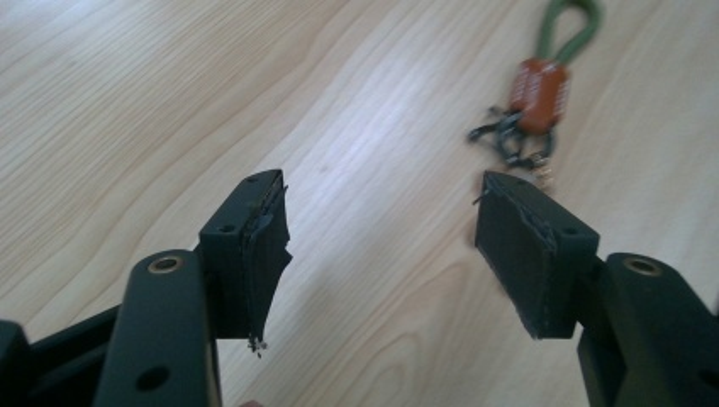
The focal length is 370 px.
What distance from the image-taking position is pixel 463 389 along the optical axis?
0.481 feet

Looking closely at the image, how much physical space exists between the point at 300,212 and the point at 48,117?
0.131 m

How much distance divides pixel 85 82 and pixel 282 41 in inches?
3.92

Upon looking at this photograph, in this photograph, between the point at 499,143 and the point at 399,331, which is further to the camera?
the point at 499,143

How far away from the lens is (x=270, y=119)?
0.180 meters

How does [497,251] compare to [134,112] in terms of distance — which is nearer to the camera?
[497,251]

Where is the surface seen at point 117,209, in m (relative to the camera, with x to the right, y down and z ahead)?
(-0.108, 0.002, 0.163)

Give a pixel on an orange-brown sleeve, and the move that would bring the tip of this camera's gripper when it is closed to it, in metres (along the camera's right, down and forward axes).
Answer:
(538, 95), offset (0.083, -0.048, 0.072)

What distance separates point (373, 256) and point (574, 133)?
12.1cm

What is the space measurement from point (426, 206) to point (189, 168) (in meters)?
0.111

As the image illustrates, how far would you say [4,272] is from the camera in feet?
0.500

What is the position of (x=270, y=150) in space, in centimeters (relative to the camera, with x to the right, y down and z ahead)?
(-4.2, -2.6, 17.5)

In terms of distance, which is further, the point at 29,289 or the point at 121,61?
the point at 121,61

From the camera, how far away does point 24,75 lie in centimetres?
18.1

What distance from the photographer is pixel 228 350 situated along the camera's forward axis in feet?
0.482

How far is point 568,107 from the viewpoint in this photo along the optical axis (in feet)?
0.623

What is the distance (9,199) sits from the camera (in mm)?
162

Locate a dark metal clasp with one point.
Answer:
(509,141)

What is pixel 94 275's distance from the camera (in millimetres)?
154
